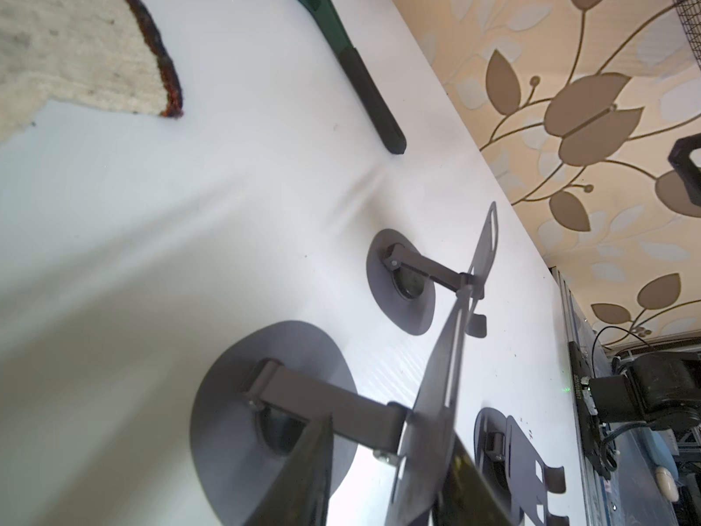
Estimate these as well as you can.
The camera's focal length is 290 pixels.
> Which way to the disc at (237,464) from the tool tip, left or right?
Left
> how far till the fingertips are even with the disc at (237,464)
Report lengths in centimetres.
1.1 centimetres
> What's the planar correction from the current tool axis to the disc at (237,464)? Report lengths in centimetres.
Left: 6.0 centimetres, down: 3.7 centimetres
